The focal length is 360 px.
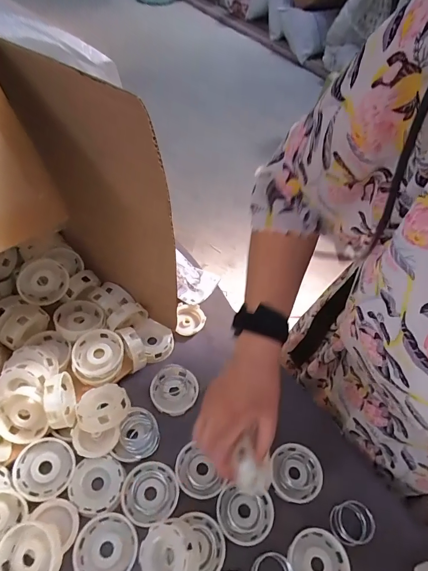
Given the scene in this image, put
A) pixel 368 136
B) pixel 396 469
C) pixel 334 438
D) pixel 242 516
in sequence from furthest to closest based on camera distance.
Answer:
pixel 334 438 > pixel 396 469 > pixel 242 516 > pixel 368 136

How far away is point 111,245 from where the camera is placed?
45.6 cm

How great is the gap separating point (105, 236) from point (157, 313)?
0.424 feet

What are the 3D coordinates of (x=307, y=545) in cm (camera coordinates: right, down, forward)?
(10.1, 27.9, 38.8)

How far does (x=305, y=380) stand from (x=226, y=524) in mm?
229

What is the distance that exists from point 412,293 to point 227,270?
101.0 centimetres

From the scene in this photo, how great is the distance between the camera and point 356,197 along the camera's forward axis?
0.296m

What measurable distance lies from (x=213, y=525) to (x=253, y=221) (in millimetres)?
327

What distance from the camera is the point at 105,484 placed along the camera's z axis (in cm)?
40.2

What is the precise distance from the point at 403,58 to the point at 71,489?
47.2 cm

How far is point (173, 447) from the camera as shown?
459 millimetres

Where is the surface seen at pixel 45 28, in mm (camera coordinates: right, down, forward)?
(-250, -381, 537)

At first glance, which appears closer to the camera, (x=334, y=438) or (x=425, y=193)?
(x=425, y=193)

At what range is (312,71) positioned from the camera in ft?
3.619

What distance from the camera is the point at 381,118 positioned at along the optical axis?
217 mm

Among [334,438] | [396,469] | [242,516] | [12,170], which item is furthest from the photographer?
[334,438]

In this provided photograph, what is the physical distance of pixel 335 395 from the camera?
0.493m

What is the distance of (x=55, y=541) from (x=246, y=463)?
202 millimetres

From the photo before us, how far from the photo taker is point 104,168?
357 millimetres

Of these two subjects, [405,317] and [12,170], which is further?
[12,170]

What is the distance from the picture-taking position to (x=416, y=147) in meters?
0.204

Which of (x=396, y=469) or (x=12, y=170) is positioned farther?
(x=396, y=469)

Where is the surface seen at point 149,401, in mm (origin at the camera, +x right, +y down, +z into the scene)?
(-84, 150, 467)
